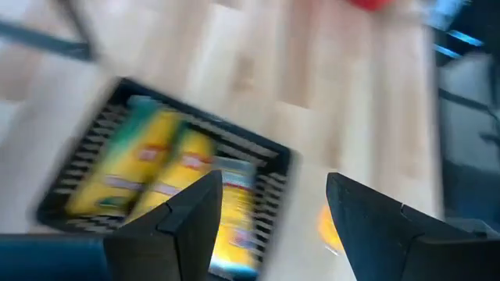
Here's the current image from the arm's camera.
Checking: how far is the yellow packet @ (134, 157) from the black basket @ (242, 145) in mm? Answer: 83mm
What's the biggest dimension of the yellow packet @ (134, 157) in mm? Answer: 91mm
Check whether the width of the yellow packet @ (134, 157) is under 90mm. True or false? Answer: true
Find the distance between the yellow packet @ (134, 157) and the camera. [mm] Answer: 184mm
